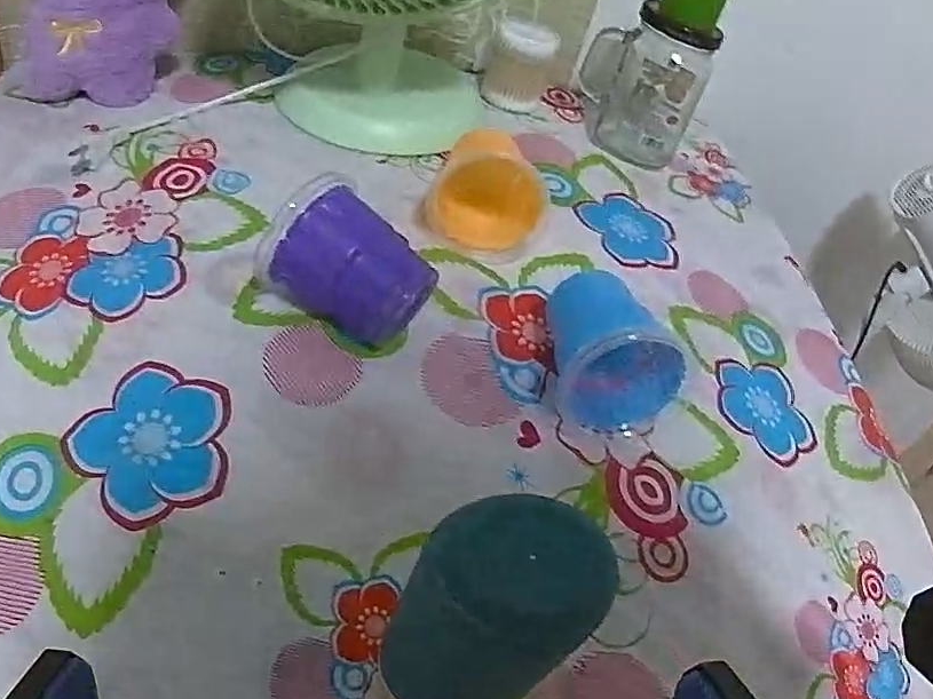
Suppose the purple cup seen at <330, 254> slid a tiny bit right within the picture. Would its on-screen distance from the orange cup seen at <483, 203> grow? Answer: no
If I tell someone standing where the camera is to look right of the blue cup seen at <603, 383> to find the purple cup seen at <330, 254>, is that correct advice? Answer: no
If this image were a map with north pointing down, which of the blue cup seen at <603, 383> or the orange cup seen at <483, 203> would lie further north? Answer: the blue cup
